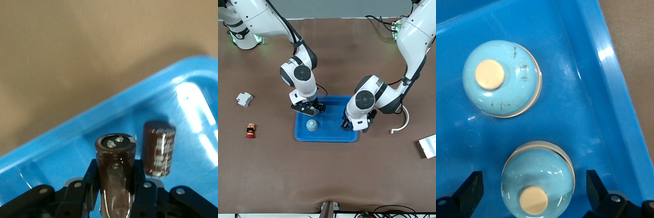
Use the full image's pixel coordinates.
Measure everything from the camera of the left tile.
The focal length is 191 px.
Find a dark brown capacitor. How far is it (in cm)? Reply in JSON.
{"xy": [116, 155], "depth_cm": 12.5}
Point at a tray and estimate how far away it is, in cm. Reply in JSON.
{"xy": [205, 84], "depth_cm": 16.1}
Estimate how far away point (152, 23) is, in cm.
16.4
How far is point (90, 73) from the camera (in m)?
0.18
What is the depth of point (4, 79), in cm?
18.5
